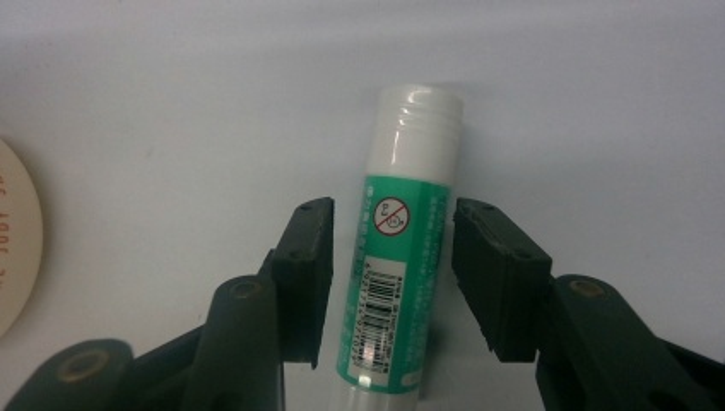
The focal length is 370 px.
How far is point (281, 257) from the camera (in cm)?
7.0
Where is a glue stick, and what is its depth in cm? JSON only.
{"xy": [411, 161], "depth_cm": 9.9}
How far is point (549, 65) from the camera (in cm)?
11.5
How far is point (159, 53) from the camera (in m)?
0.14
